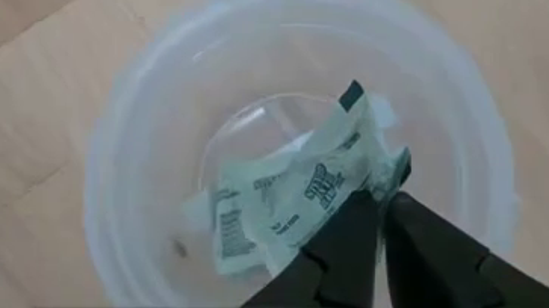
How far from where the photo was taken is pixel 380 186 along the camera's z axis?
103 mm

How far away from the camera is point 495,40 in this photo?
17.8 centimetres

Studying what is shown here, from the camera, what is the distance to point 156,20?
0.176 metres

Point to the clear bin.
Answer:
[132, 139]

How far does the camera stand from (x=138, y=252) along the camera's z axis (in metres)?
0.123

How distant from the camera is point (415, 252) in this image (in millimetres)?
79

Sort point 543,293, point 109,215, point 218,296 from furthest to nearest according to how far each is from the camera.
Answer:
1. point 218,296
2. point 109,215
3. point 543,293

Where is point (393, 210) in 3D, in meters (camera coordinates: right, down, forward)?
(0.023, 0.011, 0.094)

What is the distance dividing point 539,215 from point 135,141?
5.60 inches

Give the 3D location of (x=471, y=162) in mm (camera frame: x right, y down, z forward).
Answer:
(53, 2, 127)

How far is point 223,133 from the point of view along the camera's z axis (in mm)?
172

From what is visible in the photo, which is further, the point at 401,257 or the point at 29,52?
the point at 29,52

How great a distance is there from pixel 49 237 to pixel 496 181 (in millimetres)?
139

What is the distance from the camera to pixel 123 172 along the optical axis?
0.124 meters

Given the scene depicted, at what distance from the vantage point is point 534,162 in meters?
0.174

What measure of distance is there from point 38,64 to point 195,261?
0.085 m

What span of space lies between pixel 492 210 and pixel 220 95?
0.097 metres

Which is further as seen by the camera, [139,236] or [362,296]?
[139,236]

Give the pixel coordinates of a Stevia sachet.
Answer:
[298,187]
